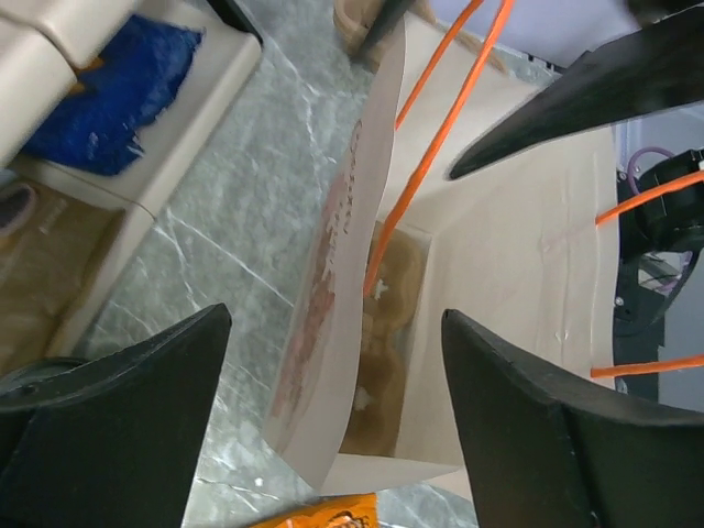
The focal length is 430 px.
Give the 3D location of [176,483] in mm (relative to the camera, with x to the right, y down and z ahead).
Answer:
(-45, 55, 109)

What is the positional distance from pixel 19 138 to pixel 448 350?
0.218m

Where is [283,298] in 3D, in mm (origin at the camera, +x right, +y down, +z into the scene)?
(-66, 31, 423)

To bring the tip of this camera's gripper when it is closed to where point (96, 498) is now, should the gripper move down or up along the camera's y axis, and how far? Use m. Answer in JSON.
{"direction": "down", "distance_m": 0.024}

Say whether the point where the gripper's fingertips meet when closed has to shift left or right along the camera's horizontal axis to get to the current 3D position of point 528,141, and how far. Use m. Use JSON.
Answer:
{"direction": "right", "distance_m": 0.067}

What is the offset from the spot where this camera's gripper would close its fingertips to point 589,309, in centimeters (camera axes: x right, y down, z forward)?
(11.8, 0.2, 5.1)

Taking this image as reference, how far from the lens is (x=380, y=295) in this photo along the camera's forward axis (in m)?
0.421

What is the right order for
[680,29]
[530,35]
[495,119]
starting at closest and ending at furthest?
[680,29]
[495,119]
[530,35]

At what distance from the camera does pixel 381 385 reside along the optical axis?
1.272ft

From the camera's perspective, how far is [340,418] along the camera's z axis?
0.487 ft

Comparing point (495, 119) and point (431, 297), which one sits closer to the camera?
point (495, 119)

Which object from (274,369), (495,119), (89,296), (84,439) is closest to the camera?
(84,439)

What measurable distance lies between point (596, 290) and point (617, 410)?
155mm

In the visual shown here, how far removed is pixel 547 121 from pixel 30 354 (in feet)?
1.198

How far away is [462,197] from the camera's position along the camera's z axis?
33.6 centimetres

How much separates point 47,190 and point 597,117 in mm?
390

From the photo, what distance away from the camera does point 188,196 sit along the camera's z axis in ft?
1.414

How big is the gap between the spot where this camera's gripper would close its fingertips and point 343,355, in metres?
0.022

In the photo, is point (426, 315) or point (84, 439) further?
point (426, 315)

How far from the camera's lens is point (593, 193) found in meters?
0.218

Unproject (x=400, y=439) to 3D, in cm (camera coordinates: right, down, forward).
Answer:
(4.1, 14.2, 35.3)

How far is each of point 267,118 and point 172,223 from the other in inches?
6.25

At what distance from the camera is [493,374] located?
0.320 ft

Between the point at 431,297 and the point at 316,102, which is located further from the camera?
the point at 316,102

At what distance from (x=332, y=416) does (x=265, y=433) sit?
0.778ft

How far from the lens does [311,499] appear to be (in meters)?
0.377

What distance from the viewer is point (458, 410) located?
12.9cm
